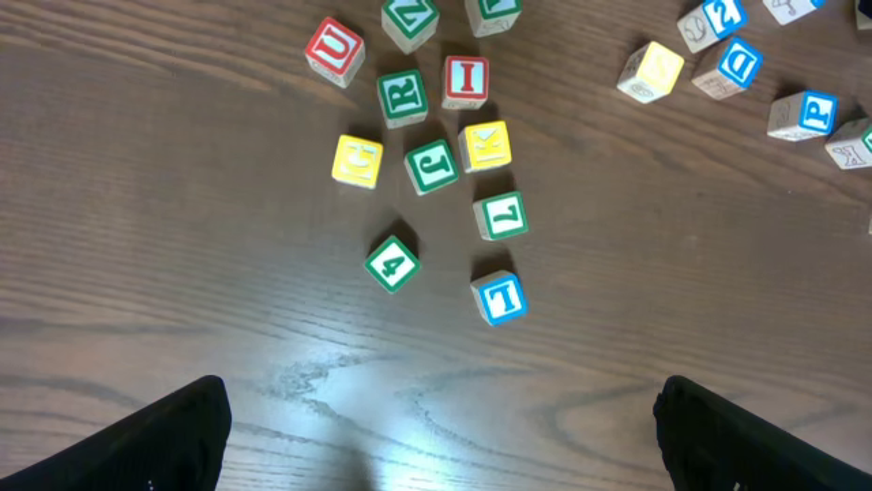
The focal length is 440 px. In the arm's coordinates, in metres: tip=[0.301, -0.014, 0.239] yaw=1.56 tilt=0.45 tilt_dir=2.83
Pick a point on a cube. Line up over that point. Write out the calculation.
Cube: at (804, 111)
Going straight down, the gripper lands at: (393, 286)
Error right in the picture ≈ 0.319 m
Error up in the picture ≈ 0.135 m
Picture right, in the arm's axes = (cos(yaw), sin(yaw)) = (cos(1.56), sin(1.56)) = (0.011, 1.000)
Picture up, in the arm's axes = (-sin(yaw), cos(yaw)) = (-1.000, 0.011)
Move = error right × picture right + error up × picture up = 0.319 × (0.011, 1.000) + 0.135 × (-1.000, 0.011) = (-0.131, 0.320) m
New position = tip + move = (0.301, -0.014) + (-0.131, 0.320) = (0.170, 0.306) m
Distance to move = √((-0.131)² + 0.320²) = 0.346 m
Lined up before the move (within 0.02 m)? 0.346 ≥ 0.02, so no
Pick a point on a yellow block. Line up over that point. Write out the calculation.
Yellow block: at (356, 162)
Going straight down, the gripper lands at: (393, 286)
Error right in the picture ≈ -0.026 m
Error up in the picture ≈ 0.086 m
Picture right, in the arm's axes = (cos(yaw), sin(yaw)) = (cos(1.56), sin(1.56)) = (0.011, 1.000)
Picture up, in the arm's axes = (-sin(yaw), cos(yaw)) = (-1.000, 0.011)
Move = error right × picture right + error up × picture up = -0.026 × (0.011, 1.000) + 0.086 × (-1.000, 0.011) = (-0.086, -0.025) m
New position = tip + move = (0.301, -0.014) + (-0.086, -0.025) = (0.215, -0.039) m
Distance to move = √((-0.086)² + (-0.025)²) = 0.090 m
Lined up before the move (within 0.02 m)? 0.090 ≥ 0.02, so no
